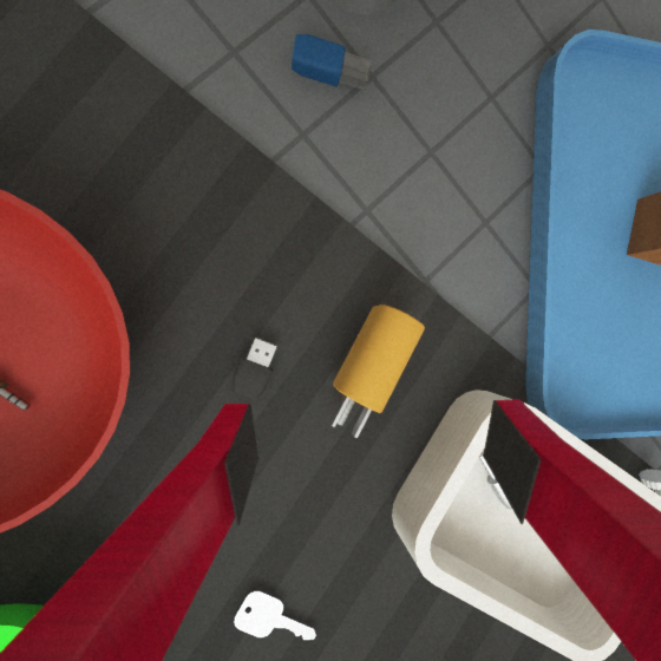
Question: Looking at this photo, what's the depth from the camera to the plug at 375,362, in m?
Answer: 0.154 metres

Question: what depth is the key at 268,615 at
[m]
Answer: 0.178 metres

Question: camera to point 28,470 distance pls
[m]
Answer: 0.145 metres

